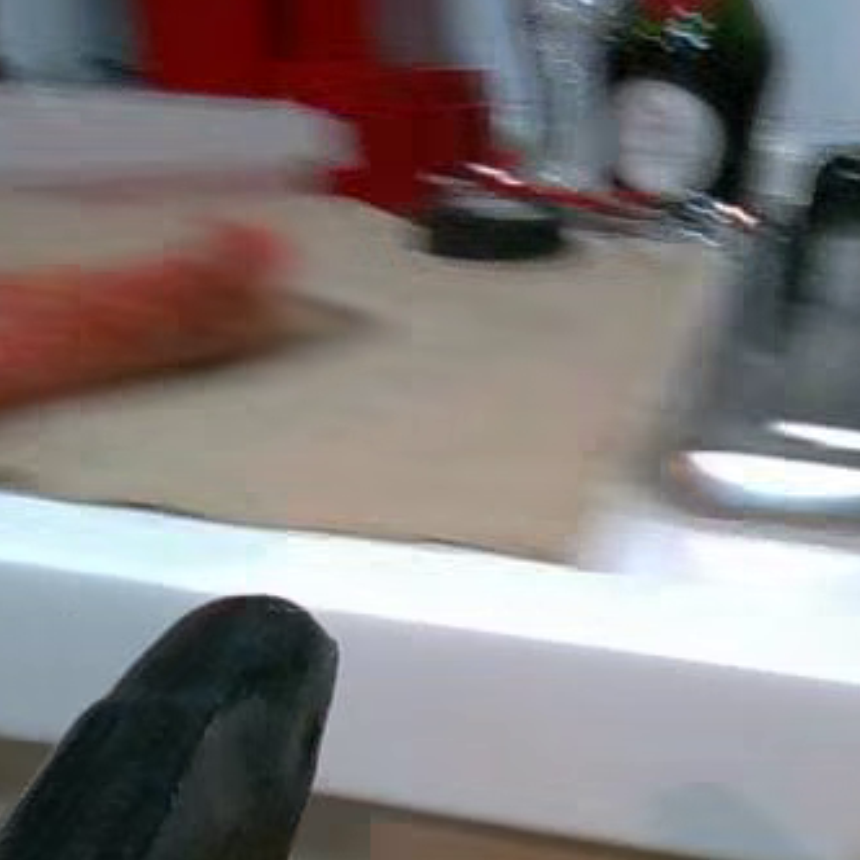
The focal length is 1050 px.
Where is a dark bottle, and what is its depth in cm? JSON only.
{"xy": [690, 55], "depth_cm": 53.5}
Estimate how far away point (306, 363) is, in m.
0.273
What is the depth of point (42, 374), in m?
0.222
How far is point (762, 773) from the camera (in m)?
0.158
